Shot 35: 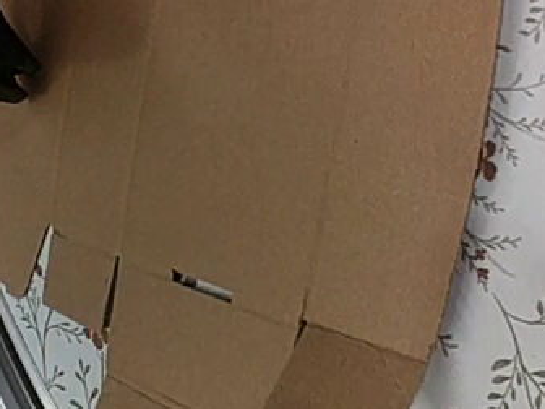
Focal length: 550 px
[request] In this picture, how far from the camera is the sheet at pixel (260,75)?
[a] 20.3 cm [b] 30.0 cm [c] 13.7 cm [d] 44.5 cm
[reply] a
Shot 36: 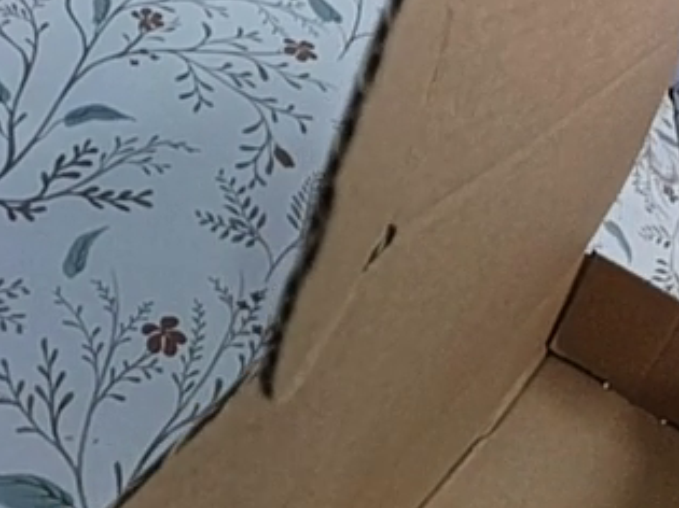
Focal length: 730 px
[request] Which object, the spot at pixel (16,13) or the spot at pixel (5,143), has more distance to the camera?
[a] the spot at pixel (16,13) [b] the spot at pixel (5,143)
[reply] a
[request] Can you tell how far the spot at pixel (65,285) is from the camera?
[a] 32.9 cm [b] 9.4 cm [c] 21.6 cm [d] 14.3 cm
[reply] c
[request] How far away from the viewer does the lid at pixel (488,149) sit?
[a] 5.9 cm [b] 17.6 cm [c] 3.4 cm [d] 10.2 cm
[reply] d
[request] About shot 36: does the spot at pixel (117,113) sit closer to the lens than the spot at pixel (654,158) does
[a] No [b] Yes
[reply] b
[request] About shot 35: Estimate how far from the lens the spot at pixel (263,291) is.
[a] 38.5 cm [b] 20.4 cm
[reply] b
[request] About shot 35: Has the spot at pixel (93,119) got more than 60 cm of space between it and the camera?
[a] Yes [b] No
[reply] b
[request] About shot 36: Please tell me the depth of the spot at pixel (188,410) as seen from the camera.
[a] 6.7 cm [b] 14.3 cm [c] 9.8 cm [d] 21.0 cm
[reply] d
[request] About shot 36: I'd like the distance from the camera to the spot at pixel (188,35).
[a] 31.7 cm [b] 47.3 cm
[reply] a
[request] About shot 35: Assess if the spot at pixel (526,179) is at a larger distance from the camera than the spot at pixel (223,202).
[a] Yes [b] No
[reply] b
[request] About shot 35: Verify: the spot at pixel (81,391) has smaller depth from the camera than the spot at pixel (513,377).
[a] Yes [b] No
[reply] b
